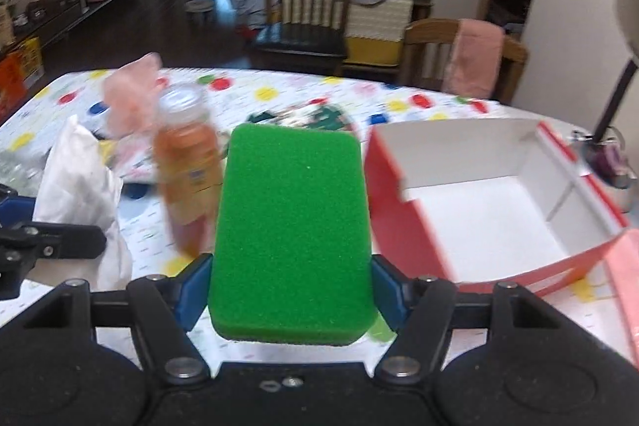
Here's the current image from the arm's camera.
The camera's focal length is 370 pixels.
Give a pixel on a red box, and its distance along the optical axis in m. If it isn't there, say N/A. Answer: (406, 219), 0.326 metres
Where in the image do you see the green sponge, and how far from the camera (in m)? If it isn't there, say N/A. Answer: (295, 229), 0.142 metres
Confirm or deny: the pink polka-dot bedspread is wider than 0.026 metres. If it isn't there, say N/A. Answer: N/A
